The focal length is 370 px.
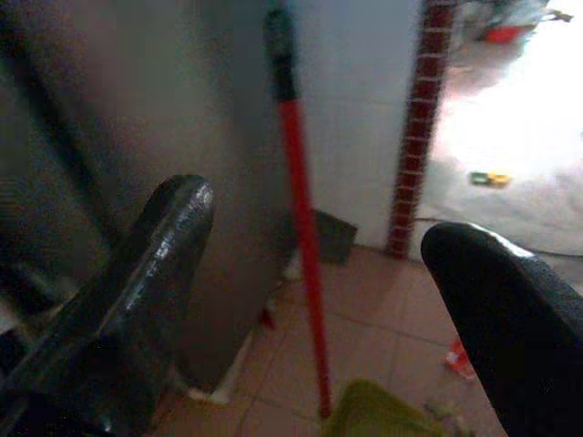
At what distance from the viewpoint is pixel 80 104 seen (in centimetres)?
40.7

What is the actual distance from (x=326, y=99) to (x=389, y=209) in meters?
0.373

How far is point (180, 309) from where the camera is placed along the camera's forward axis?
79 mm

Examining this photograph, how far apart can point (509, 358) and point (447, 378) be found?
953mm

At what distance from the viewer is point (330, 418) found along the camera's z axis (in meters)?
0.734

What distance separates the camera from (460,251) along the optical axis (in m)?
0.088

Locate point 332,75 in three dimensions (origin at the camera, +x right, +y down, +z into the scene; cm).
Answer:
(9.8, -36.0, 93.1)

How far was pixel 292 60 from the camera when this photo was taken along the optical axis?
1.071ft

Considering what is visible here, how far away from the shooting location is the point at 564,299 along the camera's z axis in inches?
2.48

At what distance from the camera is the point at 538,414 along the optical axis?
6.3 centimetres

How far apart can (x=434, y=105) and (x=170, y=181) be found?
901 millimetres

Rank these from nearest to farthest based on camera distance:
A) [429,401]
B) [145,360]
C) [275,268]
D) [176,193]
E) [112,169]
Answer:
[145,360] < [176,193] < [112,169] < [429,401] < [275,268]

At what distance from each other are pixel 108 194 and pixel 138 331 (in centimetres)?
45.5

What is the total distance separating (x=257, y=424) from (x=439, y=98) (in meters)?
0.875

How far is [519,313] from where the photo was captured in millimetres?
68

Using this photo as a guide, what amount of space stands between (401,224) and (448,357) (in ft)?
1.268

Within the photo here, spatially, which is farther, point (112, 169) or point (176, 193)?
point (112, 169)

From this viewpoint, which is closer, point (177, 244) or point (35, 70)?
point (177, 244)

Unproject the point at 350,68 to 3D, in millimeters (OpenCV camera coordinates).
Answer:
(138, -367, 906)

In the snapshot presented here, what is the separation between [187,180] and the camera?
0.093 m

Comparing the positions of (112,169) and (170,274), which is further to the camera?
(112,169)

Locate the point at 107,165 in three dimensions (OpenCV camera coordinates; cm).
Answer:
(-23.0, -6.5, 45.5)

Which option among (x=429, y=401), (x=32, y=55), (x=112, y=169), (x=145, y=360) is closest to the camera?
(x=145, y=360)
